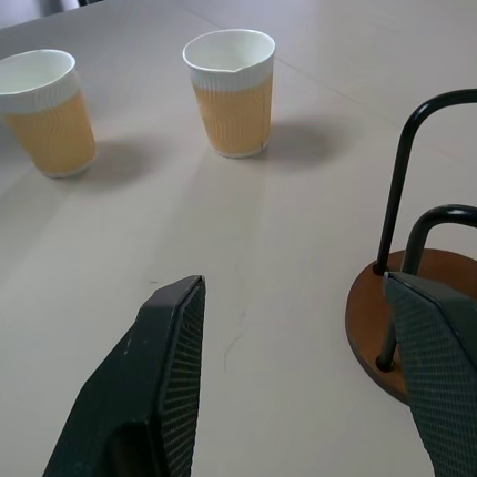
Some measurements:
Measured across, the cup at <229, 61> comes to 0.059 meters.
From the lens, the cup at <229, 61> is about 0.360 meters away.
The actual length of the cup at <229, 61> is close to 0.100 meters.
